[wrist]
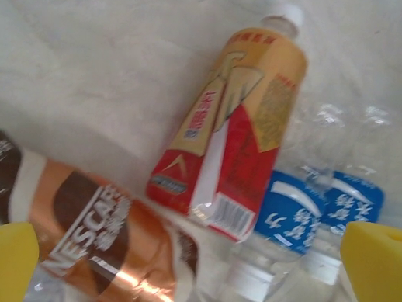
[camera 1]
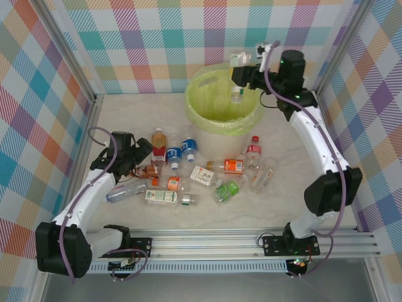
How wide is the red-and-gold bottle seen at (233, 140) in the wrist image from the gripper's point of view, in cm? 6.4 centimeters.
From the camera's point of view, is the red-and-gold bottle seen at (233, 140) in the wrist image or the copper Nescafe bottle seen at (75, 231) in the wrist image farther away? The red-and-gold bottle.
